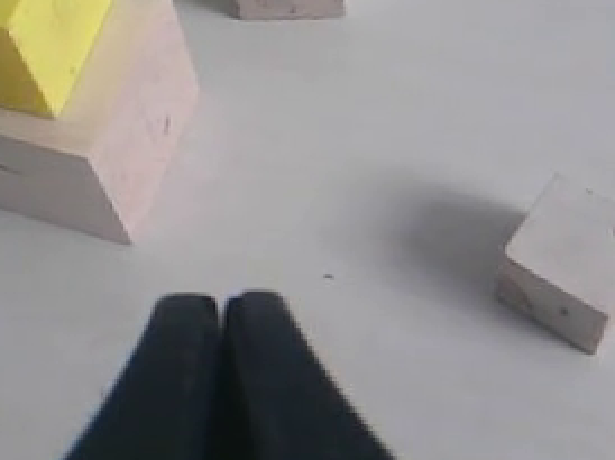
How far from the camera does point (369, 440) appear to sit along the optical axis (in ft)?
0.298

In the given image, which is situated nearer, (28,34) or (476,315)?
(28,34)

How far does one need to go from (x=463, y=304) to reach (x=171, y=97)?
5.57 inches

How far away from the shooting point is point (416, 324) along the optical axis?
434mm

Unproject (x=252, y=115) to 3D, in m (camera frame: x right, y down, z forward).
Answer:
(-0.024, -0.049, 0.480)

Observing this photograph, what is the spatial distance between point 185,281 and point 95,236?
44mm

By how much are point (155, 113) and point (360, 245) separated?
0.097m

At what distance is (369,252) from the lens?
1.471 ft

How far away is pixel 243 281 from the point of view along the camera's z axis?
1.470 feet

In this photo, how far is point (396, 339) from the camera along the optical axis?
0.433m

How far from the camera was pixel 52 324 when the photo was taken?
1.468ft

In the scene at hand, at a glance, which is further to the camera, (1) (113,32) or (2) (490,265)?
(2) (490,265)

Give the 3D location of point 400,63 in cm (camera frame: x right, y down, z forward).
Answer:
(4.1, -7.2, 48.4)

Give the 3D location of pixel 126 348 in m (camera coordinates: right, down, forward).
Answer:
(-0.071, 0.046, 0.441)

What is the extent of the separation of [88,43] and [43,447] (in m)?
0.153

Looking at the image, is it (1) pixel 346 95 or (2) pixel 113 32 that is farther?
(1) pixel 346 95

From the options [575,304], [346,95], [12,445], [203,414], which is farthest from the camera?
[346,95]

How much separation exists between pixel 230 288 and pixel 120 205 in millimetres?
56

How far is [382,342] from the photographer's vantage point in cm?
43.3

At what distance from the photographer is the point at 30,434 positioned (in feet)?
1.412

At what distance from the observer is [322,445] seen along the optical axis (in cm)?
8.9

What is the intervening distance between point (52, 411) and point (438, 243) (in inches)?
6.43

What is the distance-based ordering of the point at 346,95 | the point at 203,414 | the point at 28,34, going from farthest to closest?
1. the point at 346,95
2. the point at 28,34
3. the point at 203,414
